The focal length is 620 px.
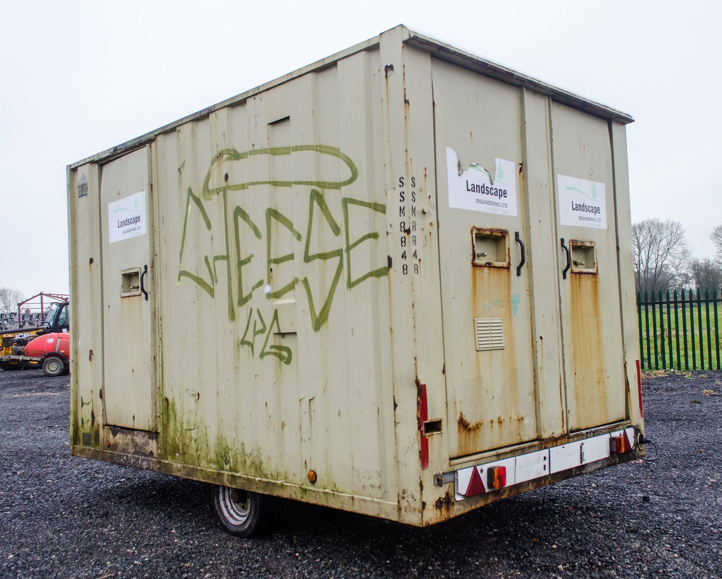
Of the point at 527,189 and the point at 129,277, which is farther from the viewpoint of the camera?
the point at 129,277

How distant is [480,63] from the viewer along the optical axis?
3389mm

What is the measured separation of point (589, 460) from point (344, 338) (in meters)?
1.73

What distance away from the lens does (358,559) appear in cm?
360

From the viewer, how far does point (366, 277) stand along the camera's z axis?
3.16 meters

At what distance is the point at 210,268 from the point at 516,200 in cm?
201

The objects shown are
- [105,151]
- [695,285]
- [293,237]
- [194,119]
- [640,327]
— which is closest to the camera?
[293,237]

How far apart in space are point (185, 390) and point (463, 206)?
90.1 inches

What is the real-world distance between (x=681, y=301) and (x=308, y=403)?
1022cm

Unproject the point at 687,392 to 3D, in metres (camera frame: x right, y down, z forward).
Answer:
(4.99, 1.58, 9.42)

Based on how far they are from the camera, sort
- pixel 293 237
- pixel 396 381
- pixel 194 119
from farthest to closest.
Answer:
pixel 194 119 > pixel 293 237 > pixel 396 381

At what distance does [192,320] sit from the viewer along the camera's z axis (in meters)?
4.23

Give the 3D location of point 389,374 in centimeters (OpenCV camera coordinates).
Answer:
(14, 42, 304)

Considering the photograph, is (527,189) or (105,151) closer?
(527,189)

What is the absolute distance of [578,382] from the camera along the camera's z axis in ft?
12.6

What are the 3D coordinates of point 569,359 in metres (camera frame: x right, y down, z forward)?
(1.28, 0.43, 3.78)

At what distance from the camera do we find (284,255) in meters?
3.61

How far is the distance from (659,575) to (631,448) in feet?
2.85

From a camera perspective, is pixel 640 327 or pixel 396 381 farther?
pixel 640 327

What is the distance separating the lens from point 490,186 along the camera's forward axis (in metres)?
3.49

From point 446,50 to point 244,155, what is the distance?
1429 mm

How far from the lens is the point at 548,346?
366 centimetres

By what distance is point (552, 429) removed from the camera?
363cm
